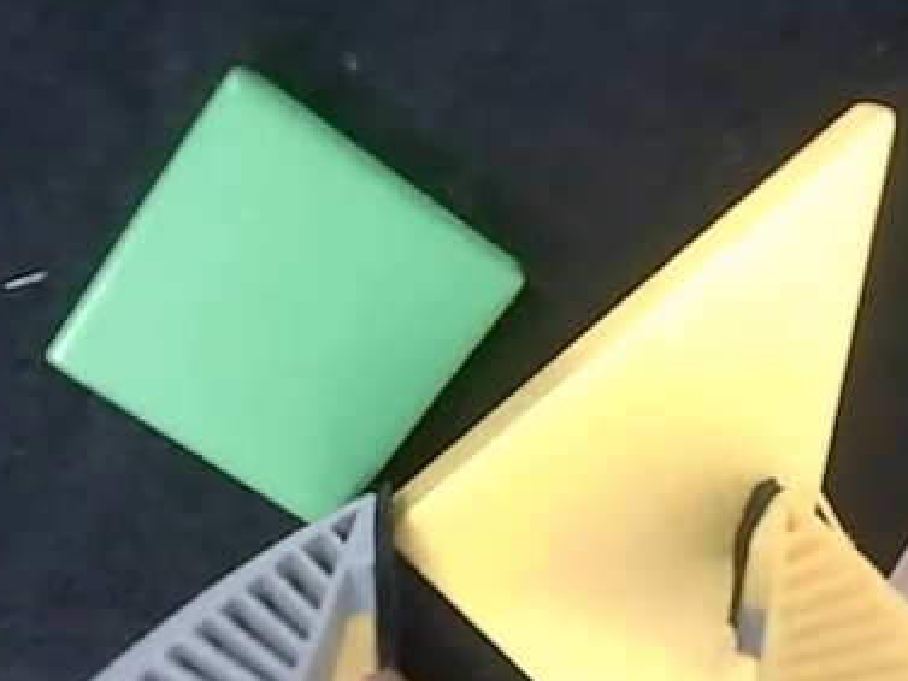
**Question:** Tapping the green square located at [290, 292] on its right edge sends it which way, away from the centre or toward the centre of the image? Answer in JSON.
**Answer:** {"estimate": "away from the centre"}

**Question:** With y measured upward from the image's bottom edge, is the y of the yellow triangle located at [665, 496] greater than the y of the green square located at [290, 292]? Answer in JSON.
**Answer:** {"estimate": "no"}

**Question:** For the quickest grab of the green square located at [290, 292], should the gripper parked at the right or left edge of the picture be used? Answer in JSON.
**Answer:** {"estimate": "left"}

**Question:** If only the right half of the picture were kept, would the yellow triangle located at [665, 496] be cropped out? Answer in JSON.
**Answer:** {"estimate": "no"}

